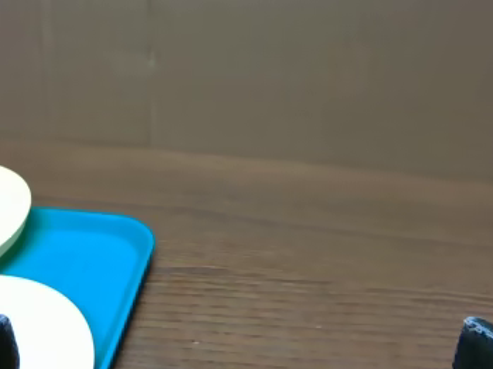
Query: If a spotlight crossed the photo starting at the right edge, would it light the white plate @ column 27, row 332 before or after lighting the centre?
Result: After
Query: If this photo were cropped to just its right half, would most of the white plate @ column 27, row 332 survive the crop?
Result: No
